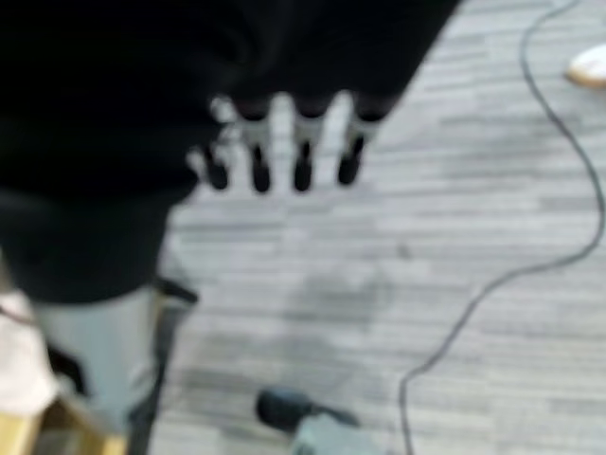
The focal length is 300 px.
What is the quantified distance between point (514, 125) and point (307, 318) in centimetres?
64.3

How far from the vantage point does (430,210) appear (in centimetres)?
65.5

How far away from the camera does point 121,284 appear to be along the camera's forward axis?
89 millimetres

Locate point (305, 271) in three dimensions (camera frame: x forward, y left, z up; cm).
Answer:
(67.2, -3.8, -6.7)

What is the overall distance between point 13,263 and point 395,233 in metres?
0.655

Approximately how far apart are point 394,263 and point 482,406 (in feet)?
0.931

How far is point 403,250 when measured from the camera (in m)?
0.637

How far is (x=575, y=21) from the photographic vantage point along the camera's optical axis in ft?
2.467

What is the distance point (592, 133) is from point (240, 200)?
0.810 metres

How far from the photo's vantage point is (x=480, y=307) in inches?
22.04

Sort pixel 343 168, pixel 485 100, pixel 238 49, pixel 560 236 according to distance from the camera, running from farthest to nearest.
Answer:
pixel 485 100, pixel 560 236, pixel 343 168, pixel 238 49

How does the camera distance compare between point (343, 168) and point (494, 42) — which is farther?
point (494, 42)

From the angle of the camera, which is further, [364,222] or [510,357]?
[364,222]

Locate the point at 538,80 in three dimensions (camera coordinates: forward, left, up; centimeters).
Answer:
(71.4, -60.1, 38.9)

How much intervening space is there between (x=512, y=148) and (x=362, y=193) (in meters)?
0.338

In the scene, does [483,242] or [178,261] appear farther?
[178,261]

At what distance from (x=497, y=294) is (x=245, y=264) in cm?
52.2

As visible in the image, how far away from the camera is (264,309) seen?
2.178 feet

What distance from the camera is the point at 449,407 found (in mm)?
513

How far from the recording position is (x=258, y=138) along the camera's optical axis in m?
0.150

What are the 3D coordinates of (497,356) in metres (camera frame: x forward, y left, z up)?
(0.523, -0.365, -0.201)

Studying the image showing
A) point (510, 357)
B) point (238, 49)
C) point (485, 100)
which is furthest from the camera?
point (485, 100)

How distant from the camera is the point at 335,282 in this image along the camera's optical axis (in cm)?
64.5
